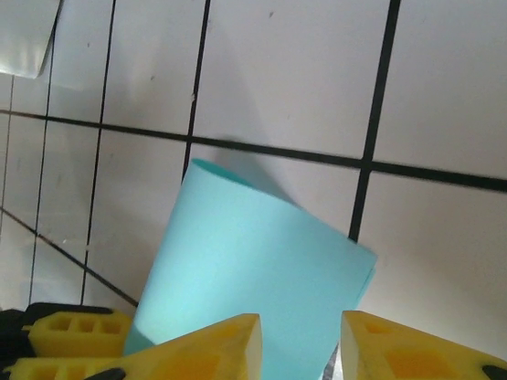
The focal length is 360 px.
In this image, the paper seen at (247, 276) sits on the gripper's left.
The paper seen at (247, 276) sits 0.15 m from the camera.
